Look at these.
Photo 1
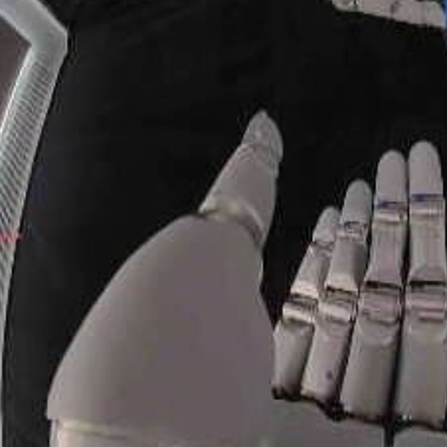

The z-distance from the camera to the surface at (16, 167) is 48.8 in.
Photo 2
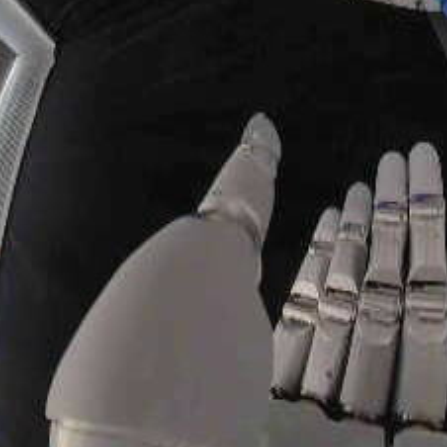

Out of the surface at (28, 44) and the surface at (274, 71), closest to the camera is the surface at (274, 71).
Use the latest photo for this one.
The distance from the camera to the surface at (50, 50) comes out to 55.5 in.
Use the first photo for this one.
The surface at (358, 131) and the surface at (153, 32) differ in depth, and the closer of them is the surface at (358, 131).
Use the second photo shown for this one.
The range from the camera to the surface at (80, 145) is 40.4 in.
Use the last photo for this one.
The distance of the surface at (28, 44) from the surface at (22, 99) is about 11.0 in.
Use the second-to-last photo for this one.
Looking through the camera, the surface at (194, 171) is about 31.8 in away.
